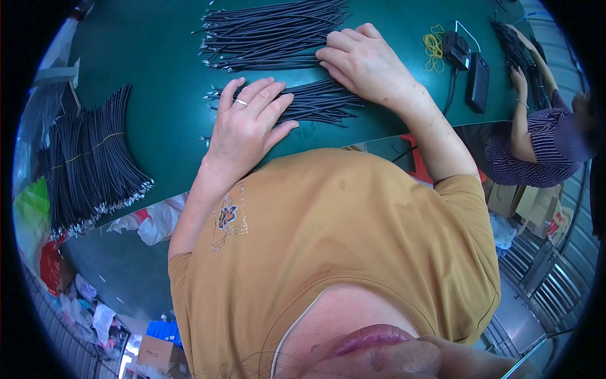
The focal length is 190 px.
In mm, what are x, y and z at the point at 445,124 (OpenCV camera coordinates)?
(208, -104, 232)

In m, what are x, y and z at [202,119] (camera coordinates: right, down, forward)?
(-0.171, -0.115, 0.257)

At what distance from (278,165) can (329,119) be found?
10.9cm

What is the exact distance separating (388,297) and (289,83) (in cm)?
29.7

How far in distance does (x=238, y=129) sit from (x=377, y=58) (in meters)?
0.20

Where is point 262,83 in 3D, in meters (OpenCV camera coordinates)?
(-0.067, -0.149, 0.230)

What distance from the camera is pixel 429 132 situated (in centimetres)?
23.5

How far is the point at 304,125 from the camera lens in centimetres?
29.3

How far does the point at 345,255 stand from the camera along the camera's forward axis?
16.3 cm

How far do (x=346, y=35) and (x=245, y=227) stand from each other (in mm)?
267

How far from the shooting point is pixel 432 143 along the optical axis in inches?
9.70

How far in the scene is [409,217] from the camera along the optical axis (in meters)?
0.18

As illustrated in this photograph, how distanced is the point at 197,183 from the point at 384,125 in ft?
1.05

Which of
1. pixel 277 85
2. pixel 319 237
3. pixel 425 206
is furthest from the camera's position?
pixel 277 85

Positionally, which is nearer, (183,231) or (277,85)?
(277,85)

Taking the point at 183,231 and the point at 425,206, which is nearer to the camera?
the point at 425,206

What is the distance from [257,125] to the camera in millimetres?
223

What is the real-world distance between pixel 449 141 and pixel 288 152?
0.838 feet

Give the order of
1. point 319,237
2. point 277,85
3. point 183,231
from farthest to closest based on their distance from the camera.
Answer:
point 183,231, point 277,85, point 319,237

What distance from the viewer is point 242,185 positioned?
0.774 ft

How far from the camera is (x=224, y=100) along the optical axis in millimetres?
219

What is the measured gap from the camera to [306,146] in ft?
0.99
